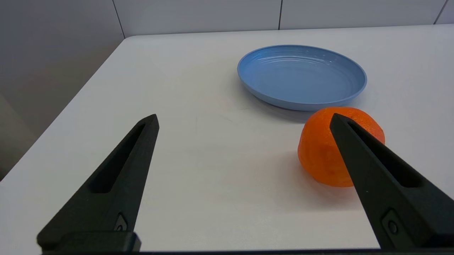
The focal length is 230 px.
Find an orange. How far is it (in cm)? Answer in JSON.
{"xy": [319, 153], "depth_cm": 21.3}
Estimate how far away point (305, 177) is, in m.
0.245
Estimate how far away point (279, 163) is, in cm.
26.1
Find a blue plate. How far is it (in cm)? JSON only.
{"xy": [303, 78], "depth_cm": 39.3}
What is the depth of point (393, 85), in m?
0.379
